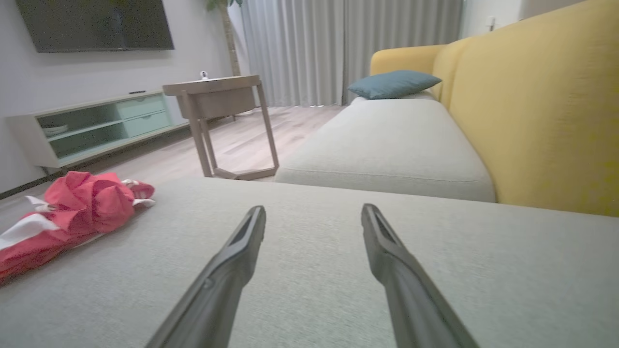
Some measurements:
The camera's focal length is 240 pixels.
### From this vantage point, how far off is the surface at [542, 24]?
47.6 centimetres

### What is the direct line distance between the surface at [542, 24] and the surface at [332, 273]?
68.9 centimetres

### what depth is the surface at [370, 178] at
58.6 centimetres

